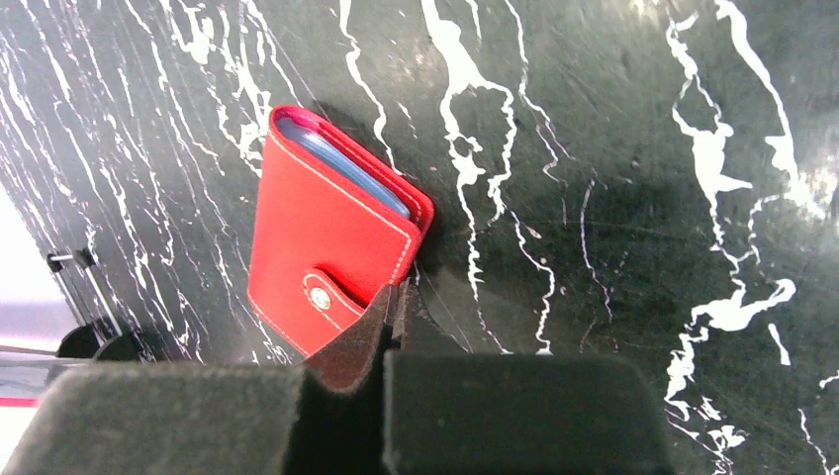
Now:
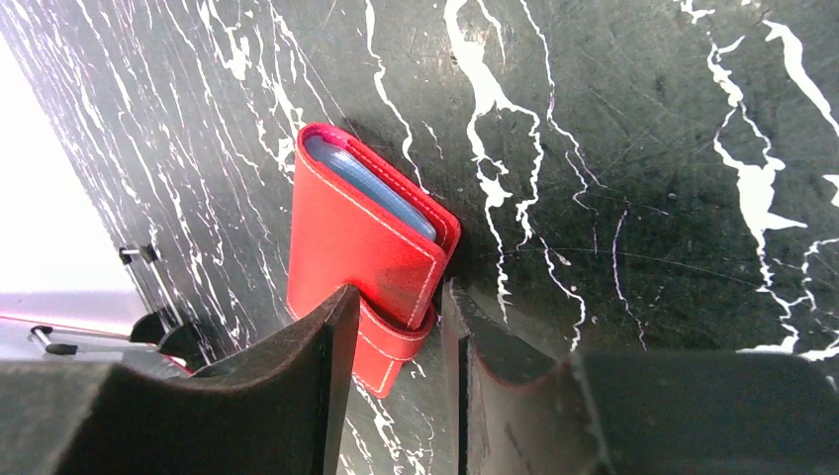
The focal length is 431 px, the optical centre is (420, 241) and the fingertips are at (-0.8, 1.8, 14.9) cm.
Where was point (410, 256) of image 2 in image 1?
[384, 235]
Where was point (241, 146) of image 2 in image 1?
[199, 135]
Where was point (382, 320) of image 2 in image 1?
[353, 302]
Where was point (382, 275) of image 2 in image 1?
[355, 256]
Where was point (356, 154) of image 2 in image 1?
[327, 137]
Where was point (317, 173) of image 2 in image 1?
[289, 152]
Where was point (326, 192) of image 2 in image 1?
[298, 172]
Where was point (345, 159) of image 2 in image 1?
[316, 141]
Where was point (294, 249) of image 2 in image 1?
[258, 236]
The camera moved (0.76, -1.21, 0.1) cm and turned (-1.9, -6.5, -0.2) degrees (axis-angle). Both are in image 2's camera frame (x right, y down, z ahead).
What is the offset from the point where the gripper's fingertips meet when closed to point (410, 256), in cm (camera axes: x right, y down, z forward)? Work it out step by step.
In image 1: (384, 235)
Lens distortion: small
Corrected for the turn = (384, 235) rotated by (1.9, 6.5, 0.2) degrees = (433, 221)
Shift in y = 221 - 256 = -35 px
Pixels from centre = 221 - 241 = -20 px
Depth = (focal length * move down - pixels from centre * move ahead) / shift = (431 * (-1.21) - (-20) * 0.1) / (-35) = (-521.51 - (-2)) / (-35) = -519.51 / (-35) = 14.8 cm
Right of the camera = (x - centre x) * depth / focal length = (410 - 420) * 14.8 / 431 = -0.3 cm
Down from the camera = (y - centre y) * depth / focal length = (256 - 241) * 14.8 / 431 = 0.5 cm
Offset = (right, down, depth) - fingertips = (-0.3, 0.5, 14.8) - (-0.8, 1.8, 14.9) = (0.5, -1.3, -0.1) cm
Between the fingers? maybe
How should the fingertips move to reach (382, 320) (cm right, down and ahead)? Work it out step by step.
In image 1: (353, 302)
Lens distortion: small
Corrected for the turn = (353, 302) rotated by (1.9, 6.5, 0.2) degrees = (402, 287)
Shift in y = 287 - 320 = -33 px
Pixels from centre = 287 - 241 = 46 px
Depth = (focal length * move down - pixels from centre * move ahead) / shift = (431 * (-1.21) - 46 * 0.1) / (-33) = (-521.51 - 4.6) / (-33) = -526.11 / (-33) = 15.9 cm
Right of the camera = (x - centre x) * depth / focal length = (382 - 420) * 15.9 / 431 = -1.4 cm
Down from the camera = (y - centre y) * depth / focal length = (320 - 241) * 15.9 / 431 = 2.9 cm
Offset = (right, down, depth) - fingertips = (-1.4, 2.9, 15.9) - (-0.8, 1.8, 14.9) = (-0.6, 1.1, 1.0) cm
Between the fingers? maybe
